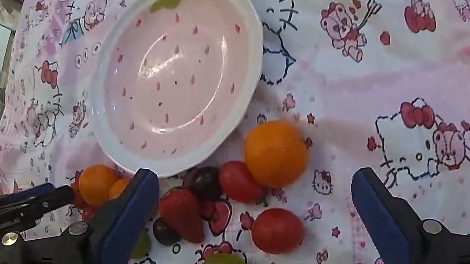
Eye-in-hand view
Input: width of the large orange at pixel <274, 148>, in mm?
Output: 40 millimeters
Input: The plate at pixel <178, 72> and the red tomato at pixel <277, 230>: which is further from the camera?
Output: the plate
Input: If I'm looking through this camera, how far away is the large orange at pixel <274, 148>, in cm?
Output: 16.8 centimeters
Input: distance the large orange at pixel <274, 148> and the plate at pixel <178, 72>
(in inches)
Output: 5.3 inches
